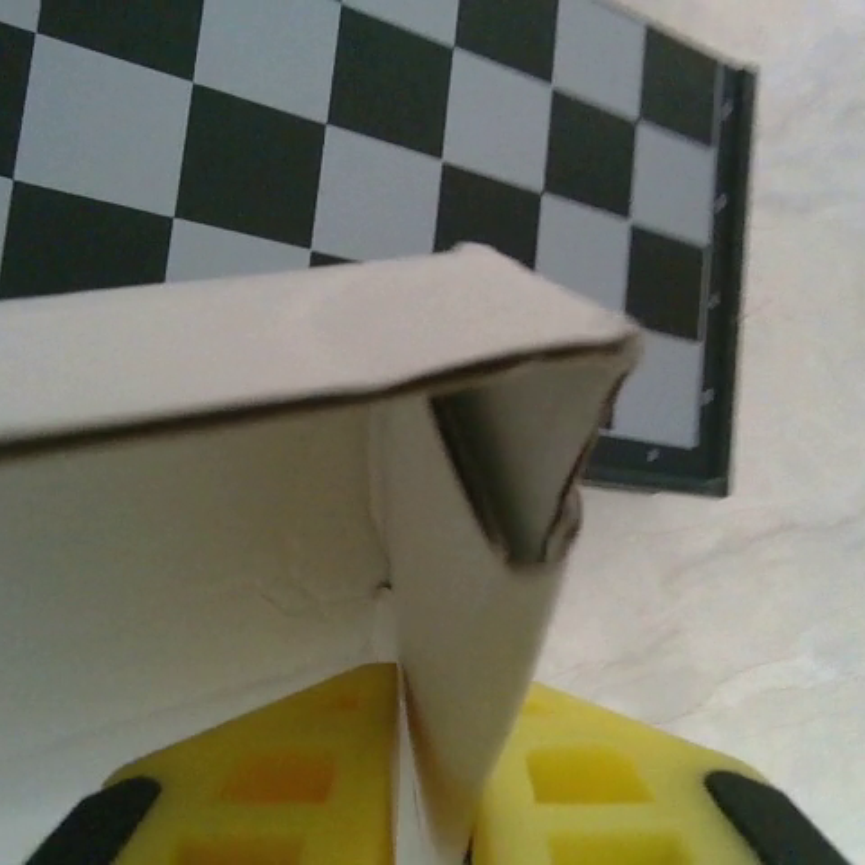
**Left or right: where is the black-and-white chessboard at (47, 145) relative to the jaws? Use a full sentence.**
To bring the tool in line with the black-and-white chessboard, nudge it left.

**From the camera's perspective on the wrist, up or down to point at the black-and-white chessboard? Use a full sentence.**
In the camera picture, the jaws need to travel toward the black-and-white chessboard by going up.

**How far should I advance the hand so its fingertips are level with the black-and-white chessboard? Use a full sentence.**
Along where the gripper points, the separation between its tips and the black-and-white chessboard is 12.9 cm.

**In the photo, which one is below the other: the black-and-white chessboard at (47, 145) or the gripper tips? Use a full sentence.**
In the photo, the gripper tips are below the black-and-white chessboard at (47, 145).

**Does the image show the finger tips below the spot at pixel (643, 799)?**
No.

